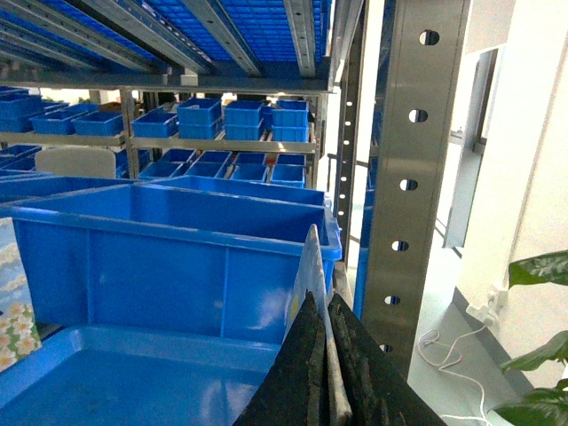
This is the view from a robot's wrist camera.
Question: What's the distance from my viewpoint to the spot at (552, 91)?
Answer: approximately 126.7 cm

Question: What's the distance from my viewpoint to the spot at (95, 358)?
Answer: approximately 46.0 cm

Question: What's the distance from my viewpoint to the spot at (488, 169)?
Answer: approximately 169.4 cm

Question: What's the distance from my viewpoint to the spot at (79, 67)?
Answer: approximately 100.6 cm

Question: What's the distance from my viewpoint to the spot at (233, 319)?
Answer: approximately 47.6 cm

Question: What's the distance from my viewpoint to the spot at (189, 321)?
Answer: approximately 48.3 cm

